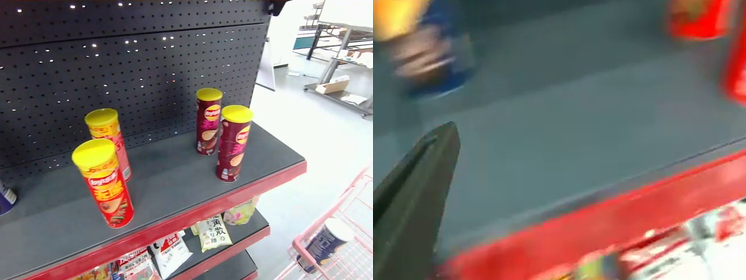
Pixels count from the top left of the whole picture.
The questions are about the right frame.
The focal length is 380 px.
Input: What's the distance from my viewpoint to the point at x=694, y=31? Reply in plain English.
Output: It's roughly 419 mm from the lens.
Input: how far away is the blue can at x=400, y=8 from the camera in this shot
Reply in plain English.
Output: Close to 326 mm.
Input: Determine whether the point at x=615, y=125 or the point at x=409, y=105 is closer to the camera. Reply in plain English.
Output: The point at x=615, y=125, by the look of it.
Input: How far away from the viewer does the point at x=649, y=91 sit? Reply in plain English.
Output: Somewhere near 362 mm.
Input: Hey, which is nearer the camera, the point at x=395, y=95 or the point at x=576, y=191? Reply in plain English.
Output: The point at x=576, y=191 is nearer the lens.
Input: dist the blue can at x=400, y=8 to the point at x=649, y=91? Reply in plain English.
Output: Approximately 228 mm.
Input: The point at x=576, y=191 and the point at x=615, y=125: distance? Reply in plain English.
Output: About 81 mm, straight-line.
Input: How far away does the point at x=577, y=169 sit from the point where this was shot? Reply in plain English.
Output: Maybe 294 mm.
